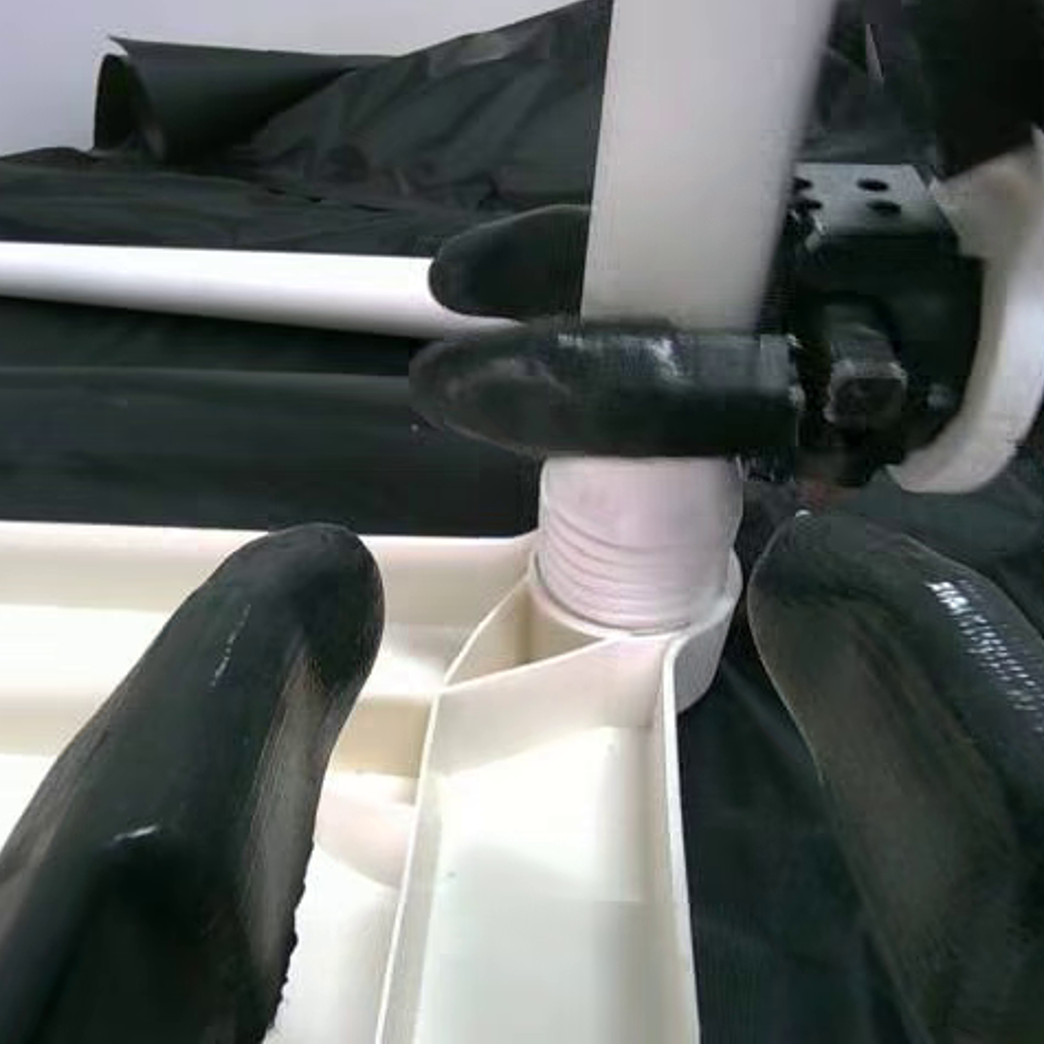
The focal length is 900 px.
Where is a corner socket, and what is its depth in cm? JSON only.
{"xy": [623, 649], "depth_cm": 20.0}
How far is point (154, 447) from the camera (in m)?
0.292
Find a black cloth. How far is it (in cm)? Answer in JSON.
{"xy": [104, 429], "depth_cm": 29.8}
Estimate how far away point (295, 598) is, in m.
0.080
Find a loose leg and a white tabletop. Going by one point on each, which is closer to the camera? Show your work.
Loose leg: pixel (170, 280), depth: about 34.5 cm
White tabletop: pixel (526, 869), depth: about 17.8 cm
Depths: 17.8 < 34.5
Closer to the camera: white tabletop
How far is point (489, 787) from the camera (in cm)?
19.2
